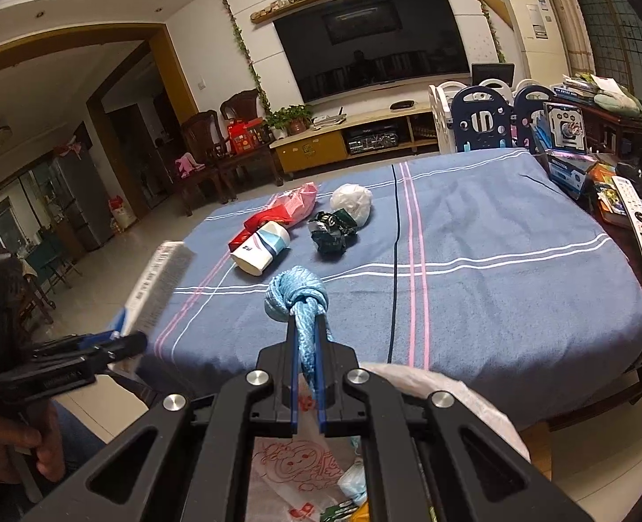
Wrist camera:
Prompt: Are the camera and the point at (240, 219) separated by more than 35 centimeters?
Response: yes

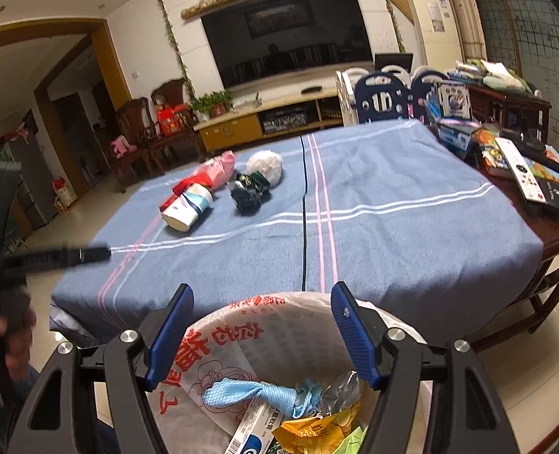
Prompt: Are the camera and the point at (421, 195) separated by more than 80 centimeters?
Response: no

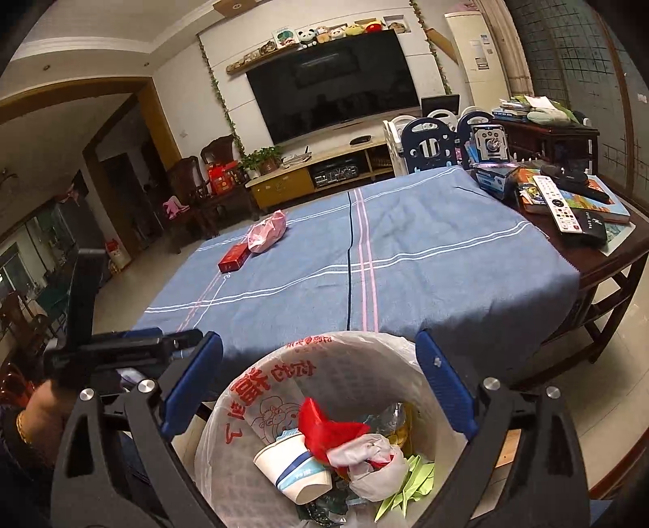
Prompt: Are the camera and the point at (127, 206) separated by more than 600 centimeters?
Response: no

